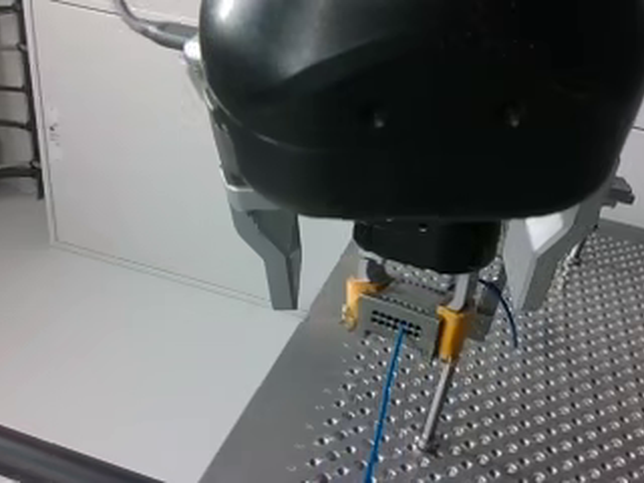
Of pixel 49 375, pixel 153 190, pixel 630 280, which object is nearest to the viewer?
pixel 630 280

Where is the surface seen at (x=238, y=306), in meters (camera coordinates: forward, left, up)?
(1.707, 0.231, -0.182)

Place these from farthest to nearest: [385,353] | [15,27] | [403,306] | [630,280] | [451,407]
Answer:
[15,27] > [630,280] > [385,353] > [451,407] > [403,306]

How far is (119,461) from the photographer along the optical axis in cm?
122.9

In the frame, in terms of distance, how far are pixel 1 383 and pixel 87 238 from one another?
1.736 ft

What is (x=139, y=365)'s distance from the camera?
147.0 cm

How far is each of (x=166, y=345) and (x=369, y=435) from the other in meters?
1.19

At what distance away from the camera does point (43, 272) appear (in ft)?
5.69

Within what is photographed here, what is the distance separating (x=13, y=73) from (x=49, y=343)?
0.87 m

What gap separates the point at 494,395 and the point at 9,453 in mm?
359

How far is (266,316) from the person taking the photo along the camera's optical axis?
1.69 m

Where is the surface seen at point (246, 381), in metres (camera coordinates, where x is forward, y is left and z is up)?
(1.463, 0.179, -0.334)

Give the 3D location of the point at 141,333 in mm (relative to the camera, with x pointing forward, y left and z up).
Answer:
(1569, 453, -231)

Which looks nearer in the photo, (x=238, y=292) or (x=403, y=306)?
(x=403, y=306)

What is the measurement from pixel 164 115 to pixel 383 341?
3.822 ft

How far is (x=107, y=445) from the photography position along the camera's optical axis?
4.137 ft

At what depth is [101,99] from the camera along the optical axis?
1.57 m

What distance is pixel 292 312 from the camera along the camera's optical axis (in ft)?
5.61

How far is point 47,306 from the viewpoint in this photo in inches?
63.46

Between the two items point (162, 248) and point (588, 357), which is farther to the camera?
point (162, 248)

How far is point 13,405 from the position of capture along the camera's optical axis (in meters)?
1.32

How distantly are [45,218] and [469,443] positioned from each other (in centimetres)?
183.9

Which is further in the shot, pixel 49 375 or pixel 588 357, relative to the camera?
pixel 49 375
